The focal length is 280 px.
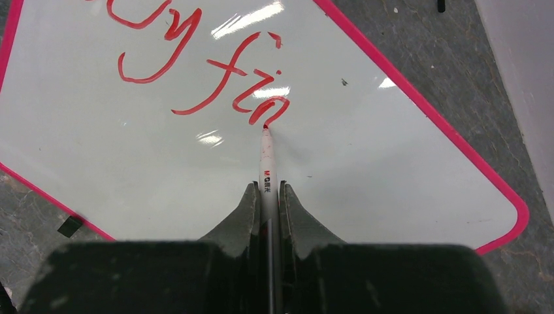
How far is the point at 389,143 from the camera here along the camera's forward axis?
0.580 ft

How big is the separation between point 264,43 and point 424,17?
36.6 centimetres

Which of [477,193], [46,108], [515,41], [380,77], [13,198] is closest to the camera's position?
[380,77]

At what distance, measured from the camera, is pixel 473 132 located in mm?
435

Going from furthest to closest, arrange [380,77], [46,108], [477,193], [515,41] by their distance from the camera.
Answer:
[515,41], [46,108], [477,193], [380,77]

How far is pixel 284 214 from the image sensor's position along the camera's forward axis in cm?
9.8

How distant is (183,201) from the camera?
23.1cm

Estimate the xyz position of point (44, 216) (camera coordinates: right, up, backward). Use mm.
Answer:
(-230, -58, -279)

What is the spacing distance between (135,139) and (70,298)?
0.653ft

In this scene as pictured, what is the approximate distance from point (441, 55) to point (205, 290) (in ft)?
1.624

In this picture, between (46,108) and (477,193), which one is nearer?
(477,193)

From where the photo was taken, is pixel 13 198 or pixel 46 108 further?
pixel 13 198

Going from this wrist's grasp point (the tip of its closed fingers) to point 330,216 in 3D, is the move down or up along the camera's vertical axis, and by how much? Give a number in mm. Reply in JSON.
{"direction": "down", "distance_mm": 27}

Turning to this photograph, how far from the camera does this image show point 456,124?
42.5cm

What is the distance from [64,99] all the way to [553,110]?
2.078ft

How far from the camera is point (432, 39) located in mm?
416

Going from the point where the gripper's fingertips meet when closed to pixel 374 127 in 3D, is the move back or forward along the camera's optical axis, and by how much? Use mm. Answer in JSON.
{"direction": "forward", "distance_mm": 24}

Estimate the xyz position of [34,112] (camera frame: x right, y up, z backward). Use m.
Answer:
(-0.186, 0.035, -0.215)

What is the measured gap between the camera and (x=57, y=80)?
0.198 m

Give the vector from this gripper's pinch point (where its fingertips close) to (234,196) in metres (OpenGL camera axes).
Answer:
(-0.030, -0.013, -0.069)

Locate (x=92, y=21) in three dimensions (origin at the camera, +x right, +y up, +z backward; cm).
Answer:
(-11.4, 8.5, -17.4)

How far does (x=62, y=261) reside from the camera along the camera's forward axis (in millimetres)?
35

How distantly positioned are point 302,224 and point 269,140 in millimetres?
88

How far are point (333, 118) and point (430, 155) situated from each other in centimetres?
6.5

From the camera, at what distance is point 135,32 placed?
0.172 meters

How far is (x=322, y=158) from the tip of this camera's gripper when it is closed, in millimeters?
54

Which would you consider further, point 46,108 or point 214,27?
point 46,108
